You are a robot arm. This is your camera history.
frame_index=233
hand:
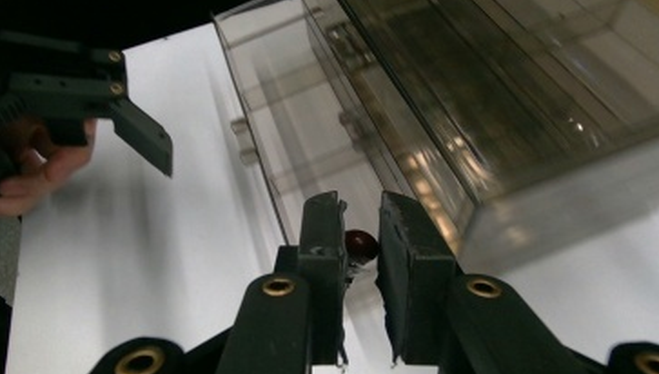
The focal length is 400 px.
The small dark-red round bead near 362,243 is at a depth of 97 mm.
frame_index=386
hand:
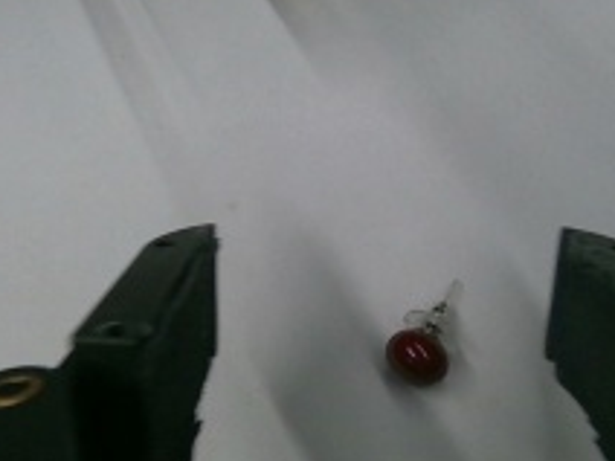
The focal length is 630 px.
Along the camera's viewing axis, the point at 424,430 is 113 mm out.
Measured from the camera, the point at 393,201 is 129 mm away.
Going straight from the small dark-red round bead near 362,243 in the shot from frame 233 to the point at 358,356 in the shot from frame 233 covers 137 mm.
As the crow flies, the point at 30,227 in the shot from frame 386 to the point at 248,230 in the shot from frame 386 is 52 mm.
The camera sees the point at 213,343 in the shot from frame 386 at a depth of 95 mm.
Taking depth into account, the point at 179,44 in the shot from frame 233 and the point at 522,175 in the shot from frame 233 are 335 mm apart.
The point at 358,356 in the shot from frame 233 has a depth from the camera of 210 mm.
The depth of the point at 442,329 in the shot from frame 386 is 118 mm.
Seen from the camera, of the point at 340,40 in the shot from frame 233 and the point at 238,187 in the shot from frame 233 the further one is the point at 238,187 in the shot from frame 233.
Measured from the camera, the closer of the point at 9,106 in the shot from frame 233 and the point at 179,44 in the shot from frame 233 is the point at 9,106 in the shot from frame 233.
